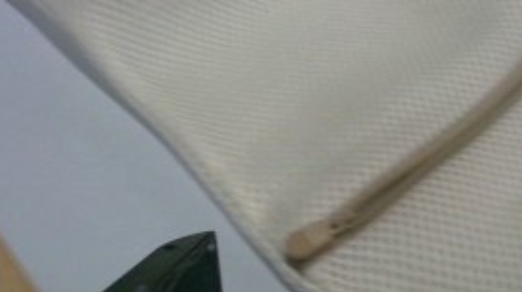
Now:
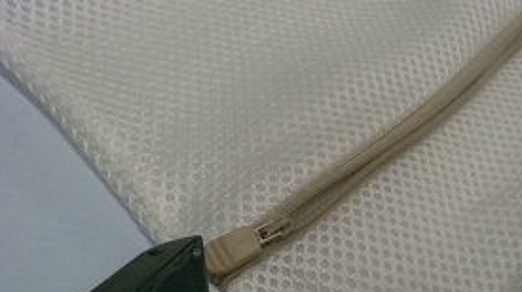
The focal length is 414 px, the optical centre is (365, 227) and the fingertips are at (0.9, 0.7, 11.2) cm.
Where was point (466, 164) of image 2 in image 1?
[511, 161]
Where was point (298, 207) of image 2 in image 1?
[363, 203]
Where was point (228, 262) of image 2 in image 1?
[307, 249]
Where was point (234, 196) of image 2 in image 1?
[309, 196]
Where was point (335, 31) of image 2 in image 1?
[389, 54]
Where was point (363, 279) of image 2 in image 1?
[420, 263]
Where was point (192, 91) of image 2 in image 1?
[271, 114]
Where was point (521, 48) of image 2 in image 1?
out of view
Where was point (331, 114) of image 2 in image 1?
[387, 125]
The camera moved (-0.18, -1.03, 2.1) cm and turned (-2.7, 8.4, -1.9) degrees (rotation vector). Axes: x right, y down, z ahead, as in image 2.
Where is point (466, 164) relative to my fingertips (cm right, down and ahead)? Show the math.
Match in image 1: (511, 161)
Lens distortion: small
Corrected for the turn = (511, 161) rotated by (2.7, -8.4, 1.9) degrees = (449, 148)
Disparity in x = 449 − 466 = -17 px
Pixels from centre = 449 − 365 = 84 px
Depth = (focal length × move right − pixels from centre × move ahead) / disparity = (414 × (-0.18) − 84 × 2.1) / (-17) = (-74.52 − 176.4) / (-17) = -250.92 / (-17) = 14.8 cm
Right of the camera = (x − centre x) × depth / focal length = (466 − 365) × 14.8 / 414 = 3.6 cm
Down from the camera = (y − centre y) × depth / focal length = (164 − 227) × 14.8 / 414 = -2.3 cm
Offset = (right, down, depth) − fingertips = (3.6, -2.3, 14.8) − (0.9, 0.7, 11.2) = (2.7, -3.0, 3.6) cm
Between the fingers? no
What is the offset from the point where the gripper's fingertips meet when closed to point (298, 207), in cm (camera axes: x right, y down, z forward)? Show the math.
Match in image 1: (363, 203)
Lens distortion: small
Corrected for the turn = (363, 203) rotated by (2.7, -8.4, 1.9) degrees = (303, 182)
Disparity in y = 182 − 207 = -25 px
Pixels from centre = 182 − 227 = -45 px
Depth = (focal length × move down − pixels from centre × move ahead) / disparity = (414 × (-1.03) − (-45) × 2.1) / (-25) = (-426.42 − (-94.5)) / (-25) = -331.92 / (-25) = 13.3 cm
Right of the camera = (x − centre x) × depth / focal length = (298 − 365) × 13.3 / 414 = -2.2 cm
Down from the camera = (y − centre y) × depth / focal length = (207 − 227) × 13.3 / 414 = -0.6 cm
Offset = (right, down, depth) − fingertips = (-2.2, -0.6, 13.3) − (0.9, 0.7, 11.2) = (-3.1, -1.3, 2.1) cm
Between the fingers? no
